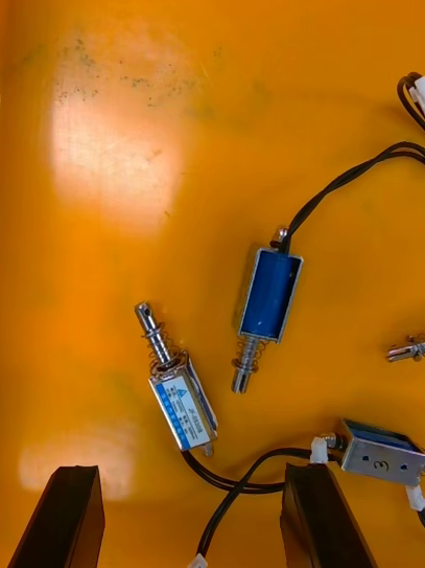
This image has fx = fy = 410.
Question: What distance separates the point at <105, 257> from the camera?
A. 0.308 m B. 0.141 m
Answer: B

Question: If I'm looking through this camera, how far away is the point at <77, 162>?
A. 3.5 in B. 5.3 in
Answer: B

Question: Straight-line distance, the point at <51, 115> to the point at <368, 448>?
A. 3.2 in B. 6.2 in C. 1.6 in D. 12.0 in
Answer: B

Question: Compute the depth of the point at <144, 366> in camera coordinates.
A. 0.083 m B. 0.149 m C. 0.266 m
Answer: B

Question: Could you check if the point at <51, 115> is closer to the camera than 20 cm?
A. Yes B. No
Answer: A

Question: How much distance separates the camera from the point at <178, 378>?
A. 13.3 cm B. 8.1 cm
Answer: A

